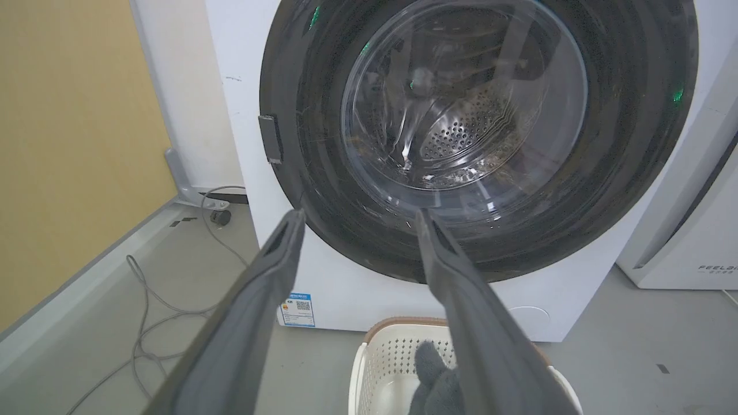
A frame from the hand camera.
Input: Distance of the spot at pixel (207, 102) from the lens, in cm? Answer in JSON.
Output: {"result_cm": 89.7}
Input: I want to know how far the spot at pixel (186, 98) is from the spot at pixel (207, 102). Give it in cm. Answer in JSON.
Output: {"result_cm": 6.8}
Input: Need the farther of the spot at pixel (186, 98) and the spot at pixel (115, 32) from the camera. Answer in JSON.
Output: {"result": "spot at pixel (186, 98)"}
